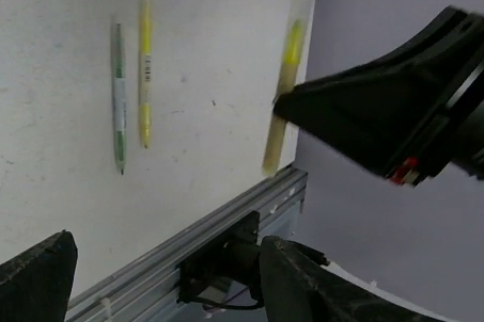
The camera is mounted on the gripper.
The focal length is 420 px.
Looking at the gripper, is the yellow pen at pixel column 144, row 13 off to its left or its right? Answer in a sentence. Answer: Aligning the TCP with the yellow pen at pixel column 144, row 13 requires a shift to the left.
Forward distance along the tool axis, fingertips to the green pen at pixel column 116, row 37? No need to be exact. Answer in a sentence. Answer: The green pen at pixel column 116, row 37 lies ahead of the gripper tips, along the gripper axis, by 0.25 m.
Is the target, the green pen at pixel column 116, row 37, left or right of where the fingers are? Answer in a sentence. Answer: The green pen at pixel column 116, row 37 lies to the gripper's left.
